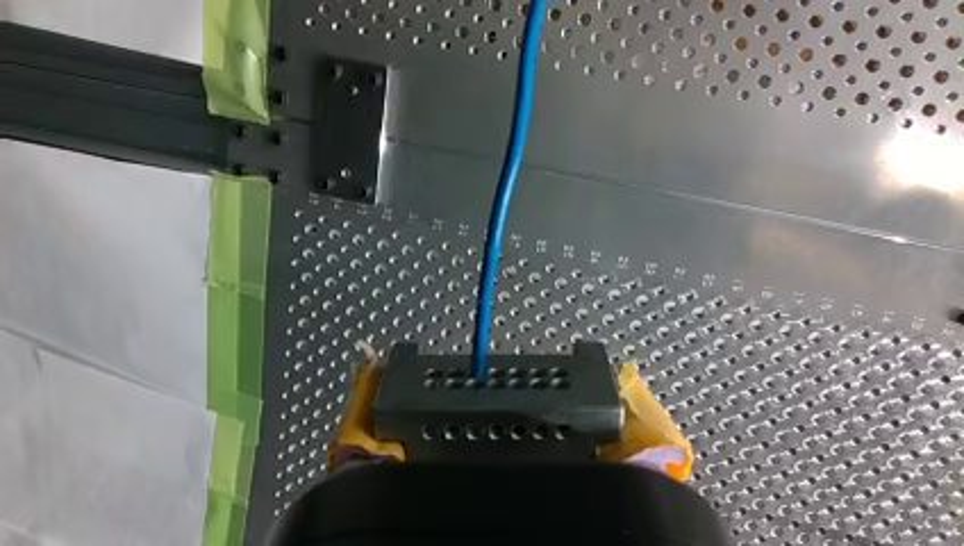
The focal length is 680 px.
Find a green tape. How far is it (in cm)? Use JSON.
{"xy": [235, 39], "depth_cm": 49.8}
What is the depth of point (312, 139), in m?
0.511
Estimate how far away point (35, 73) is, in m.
0.553
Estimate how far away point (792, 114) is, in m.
0.441
